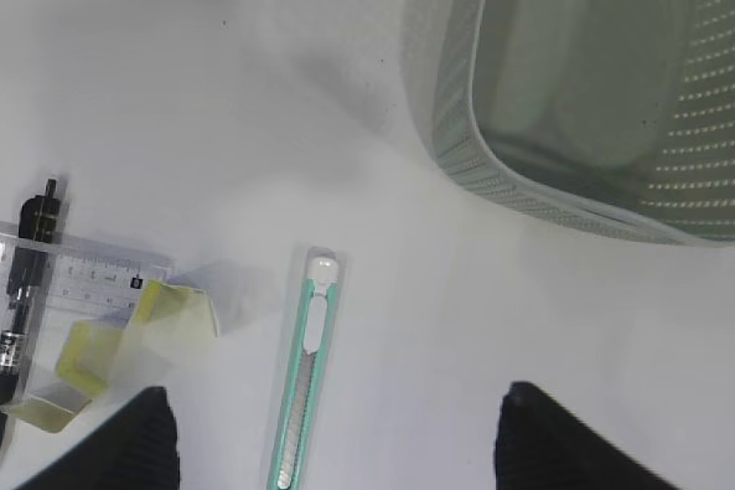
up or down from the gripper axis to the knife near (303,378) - Down.
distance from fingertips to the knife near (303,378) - 19 cm.
